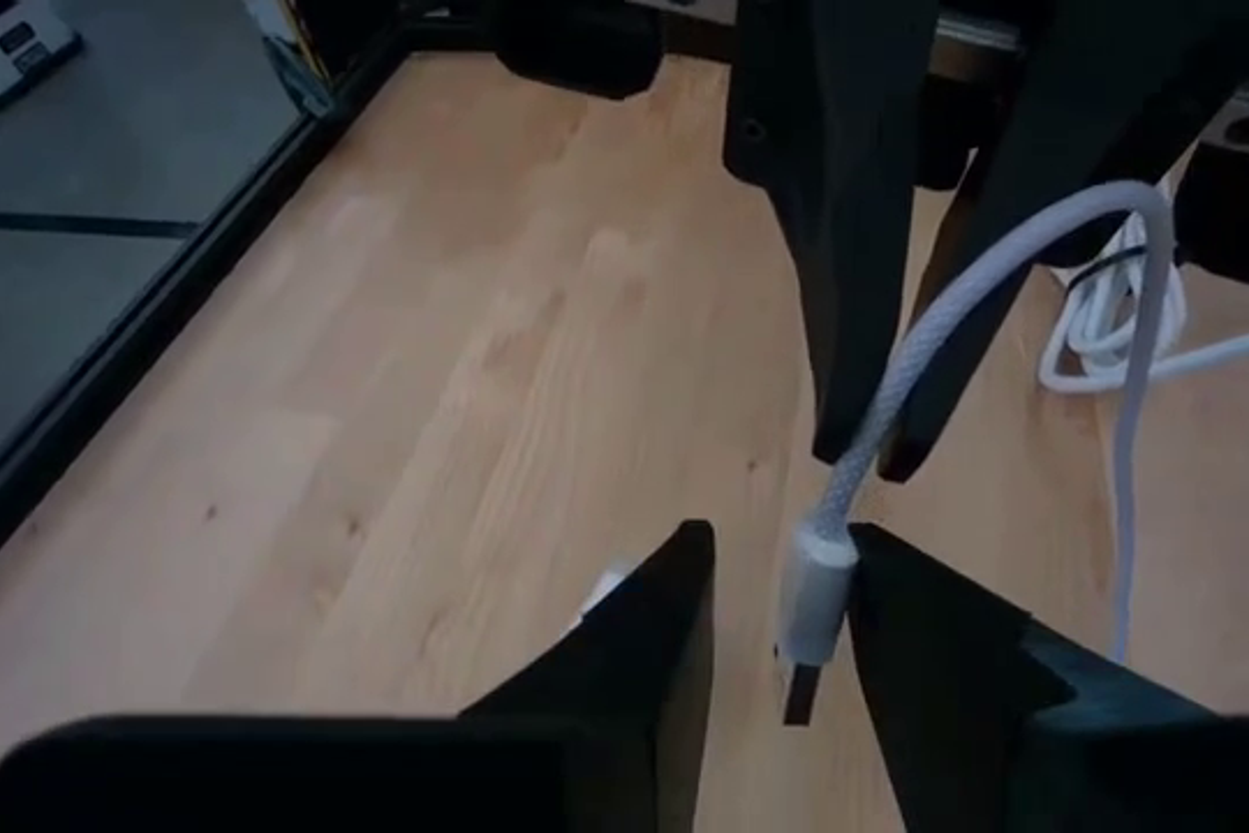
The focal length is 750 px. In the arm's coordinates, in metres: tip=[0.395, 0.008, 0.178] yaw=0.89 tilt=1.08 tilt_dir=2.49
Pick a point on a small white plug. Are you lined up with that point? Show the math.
Small white plug: pixel (813, 595)
Going straight down, the gripper lands: below the picture
Offset right in the picture ≈ 0.005 m
Offset up in the picture ≈ -0.009 m, ignoring height (the point only appears above the landing spot because of the viewpoint)
Picture right, in the arm's axes = (cos(yaw), sin(yaw)) = (cos(0.89), sin(0.89)) = (0.629, 0.777)
Picture up, in the arm's axes = (-sin(yaw), cos(yaw)) = (-0.777, 0.629)
Move = offset right × picture right + offset up × picture up = 0.005 × (0.629, 0.777) + (-0.009) × (-0.777, 0.629) = (0.010, -0.002) m
New position = tip + move = (0.395, 0.008) + (0.010, -0.002) = (0.405, 0.006) m
Distance to move = √(0.010² + (-0.002)²) = 0.010 m
Lined up (within 0.02 m)? 0.010 < 0.02, so yes
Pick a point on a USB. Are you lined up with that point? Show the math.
USB: pixel (930, 348)
Going straight down, the gripper lands: below the picture
Offset right in the picture ≈ 0.020 m
Offset up in the picture ≈ 0.011 m
Picture right, in the arm's axes = (cos(yaw), sin(yaw)) = (cos(0.89), sin(0.89)) = (0.629, 0.777)
Picture up, in the arm's axes = (-sin(yaw), cos(yaw)) = (-0.777, 0.629)
Move = offset right × picture right + offset up × picture up = 0.020 × (0.629, 0.777) + 0.011 × (-0.777, 0.629) = (0.004, 0.022) m
New position = tip + move = (0.395, 0.008) + (0.004, 0.022) = (0.399, 0.030) m
Distance to move = √(0.004² + 0.022²) = 0.022 m
Lined up (within 0.02 m)? 0.022 ≥ 0.02, so no
